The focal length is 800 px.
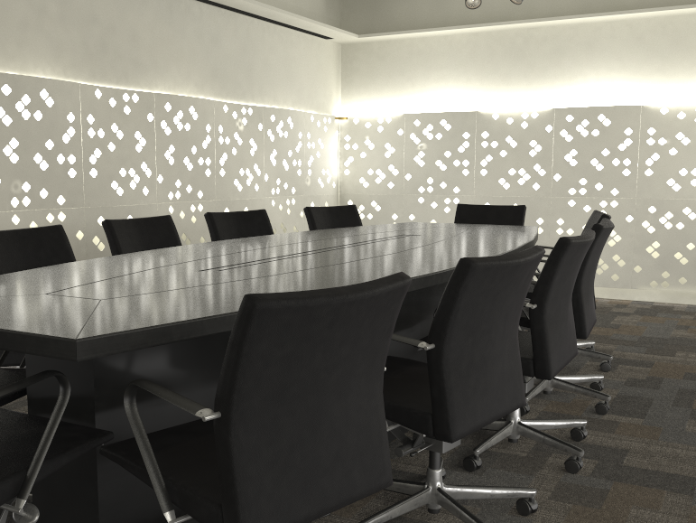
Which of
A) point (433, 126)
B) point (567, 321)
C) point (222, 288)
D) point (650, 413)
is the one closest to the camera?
point (222, 288)

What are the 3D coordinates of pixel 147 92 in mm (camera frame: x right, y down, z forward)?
(-1172, -987, 4656)

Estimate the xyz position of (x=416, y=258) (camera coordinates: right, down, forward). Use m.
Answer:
(0.23, -0.01, 2.74)

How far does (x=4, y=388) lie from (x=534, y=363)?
163 centimetres

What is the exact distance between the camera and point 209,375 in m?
2.05

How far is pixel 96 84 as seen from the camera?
436cm

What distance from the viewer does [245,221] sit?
402 cm

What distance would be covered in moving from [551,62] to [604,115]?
2.01 feet

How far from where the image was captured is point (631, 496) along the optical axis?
2388 mm

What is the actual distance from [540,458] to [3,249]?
6.34 feet

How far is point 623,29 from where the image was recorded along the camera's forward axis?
5.89 m

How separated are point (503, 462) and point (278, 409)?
4.83ft

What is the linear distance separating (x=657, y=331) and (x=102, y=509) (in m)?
3.91

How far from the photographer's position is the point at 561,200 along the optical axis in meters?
6.07

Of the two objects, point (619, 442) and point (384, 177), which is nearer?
point (619, 442)

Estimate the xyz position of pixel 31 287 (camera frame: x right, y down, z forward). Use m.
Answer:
(-0.81, 0.07, 2.01)

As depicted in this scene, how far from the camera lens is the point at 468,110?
21.2ft

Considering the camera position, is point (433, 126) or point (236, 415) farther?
point (433, 126)

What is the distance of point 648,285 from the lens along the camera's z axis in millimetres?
5860

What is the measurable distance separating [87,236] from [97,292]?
8.09 feet

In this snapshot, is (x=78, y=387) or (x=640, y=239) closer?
(x=78, y=387)

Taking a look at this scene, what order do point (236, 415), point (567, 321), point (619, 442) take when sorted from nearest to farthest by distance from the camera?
point (236, 415) < point (567, 321) < point (619, 442)

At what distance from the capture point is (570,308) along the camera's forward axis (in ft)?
8.92
